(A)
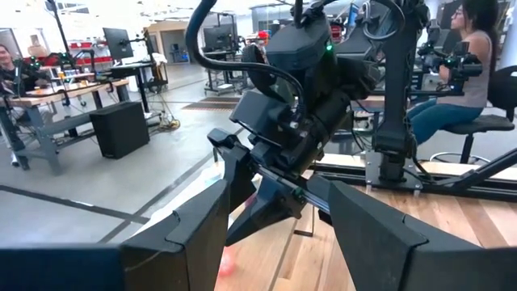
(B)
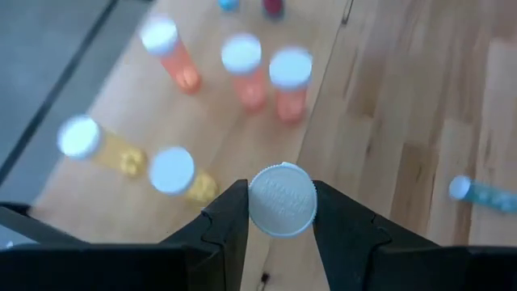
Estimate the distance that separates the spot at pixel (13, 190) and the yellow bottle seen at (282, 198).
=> 5.3 ft or so.
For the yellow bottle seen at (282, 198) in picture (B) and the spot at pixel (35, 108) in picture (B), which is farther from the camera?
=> the spot at pixel (35, 108) in picture (B)
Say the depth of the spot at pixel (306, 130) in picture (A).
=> Depth: 0.9 ft.
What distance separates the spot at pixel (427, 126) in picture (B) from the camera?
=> I'd say 1.1 ft.
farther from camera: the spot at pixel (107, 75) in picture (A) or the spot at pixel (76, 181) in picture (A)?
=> That's the spot at pixel (107, 75) in picture (A).
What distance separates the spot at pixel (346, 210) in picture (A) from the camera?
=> 0.3 ft, roughly.
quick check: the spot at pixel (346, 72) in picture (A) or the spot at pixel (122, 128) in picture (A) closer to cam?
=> Going with the spot at pixel (346, 72) in picture (A).
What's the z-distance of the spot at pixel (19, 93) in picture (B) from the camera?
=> About 4.7 ft from the camera.
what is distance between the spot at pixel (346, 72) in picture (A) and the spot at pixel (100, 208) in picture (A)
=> They're about 8.0 ft apart.
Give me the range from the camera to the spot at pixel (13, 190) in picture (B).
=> It's about 4.0 ft away.
